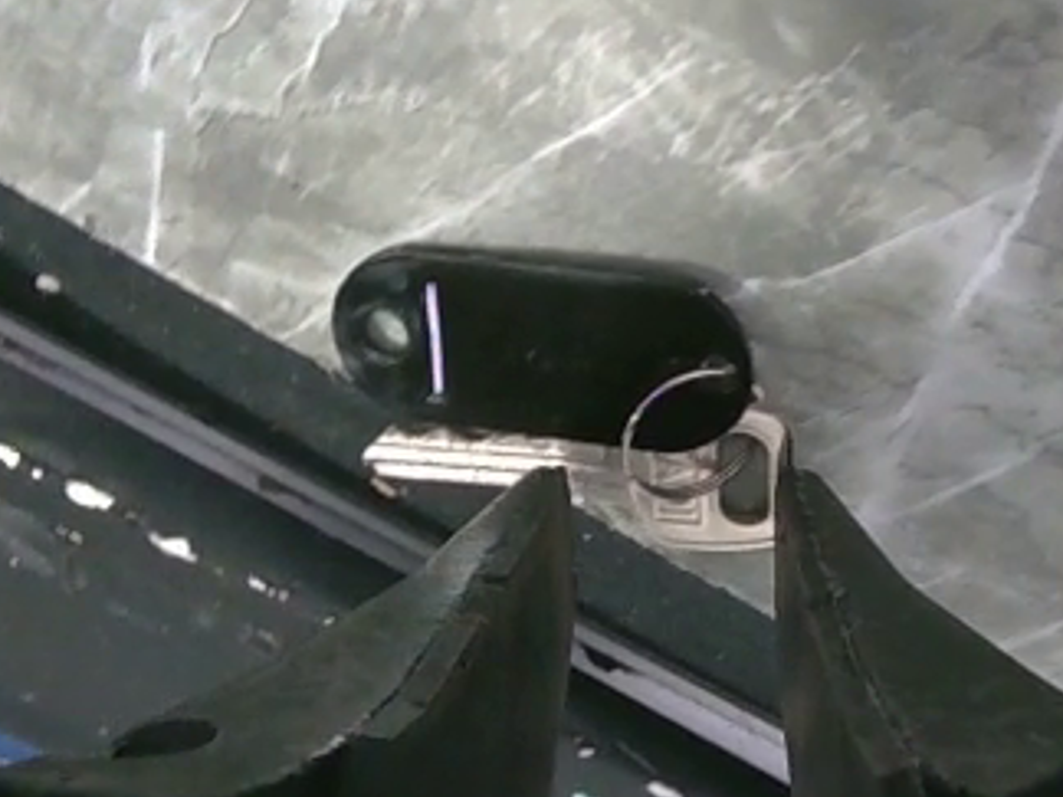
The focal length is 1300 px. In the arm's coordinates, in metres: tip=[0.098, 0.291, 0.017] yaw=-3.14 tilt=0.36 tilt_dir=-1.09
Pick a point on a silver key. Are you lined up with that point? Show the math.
Silver key: at (723, 473)
Where the gripper would land: (675, 477)
Gap right in the picture ≈ 0.006 m
Gap up in the picture ≈ 0.001 m
Picture right, in the arm's axes = (cos(yaw), sin(yaw)) = (cos(-3.14), sin(-3.14)) = (-1.000, -0.002)
Picture up, in the arm's axes = (-sin(yaw), cos(yaw)) = (0.002, -1.000)
Move = gap right × picture right + gap up × picture up = 0.006 × (-1.000, -0.002) + 0.001 × (0.002, -1.000) = (-0.006, -0.001) m
New position = tip + move = (0.098, 0.291) + (-0.006, -0.001) = (0.092, 0.290) m
Distance to move = √((-0.006)² + (-0.001)²) = 0.006 m
Lined up (within 0.02 m)? 0.006 < 0.02, so yes
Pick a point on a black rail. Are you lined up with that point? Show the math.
Black rail: at (34, 382)
Where the gripper would land: (675, 477)
Gap right in the picture ≈ -0.086 m
Gap up in the picture ≈ 0.002 m
Picture right, in the arm's axes = (cos(yaw), sin(yaw)) = (cos(-3.14), sin(-3.14)) = (-1.000, -0.002)
Picture up, in the arm's axes = (-sin(yaw), cos(yaw)) = (0.002, -1.000)
Move = gap right × picture right + gap up × picture up = -0.086 × (-1.000, -0.002) + 0.002 × (0.002, -1.000) = (0.086, -0.002) m
New position = tip + move = (0.098, 0.291) + (0.086, -0.002) = (0.184, 0.289) m
Distance to move = √(0.086² + (-0.002)²) = 0.086 m
Lined up (within 0.02 m)? 0.086 ≥ 0.02, so no
